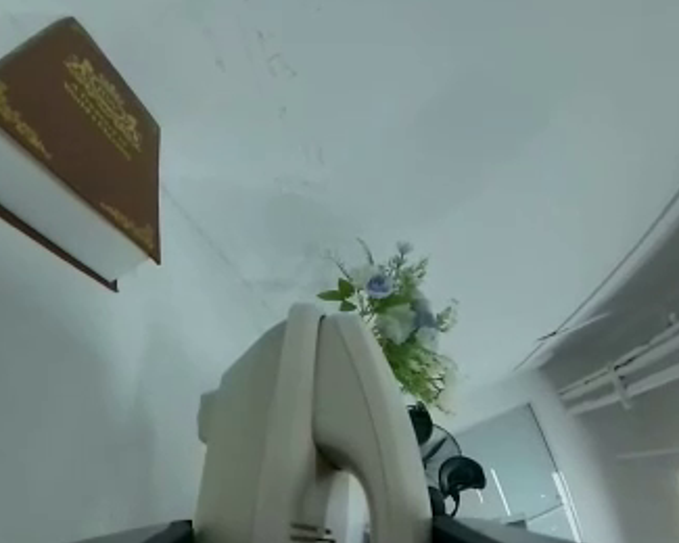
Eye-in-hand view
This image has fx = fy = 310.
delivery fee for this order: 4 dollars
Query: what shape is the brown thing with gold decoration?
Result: a rectangular block
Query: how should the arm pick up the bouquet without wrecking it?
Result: Grip it gently low down by the stems or base and keep the jaws off the petals.
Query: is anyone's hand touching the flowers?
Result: No, nobody's hand is on the flowers.
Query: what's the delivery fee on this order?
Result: 4 dollars
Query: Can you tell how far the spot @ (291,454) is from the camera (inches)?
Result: around 3in
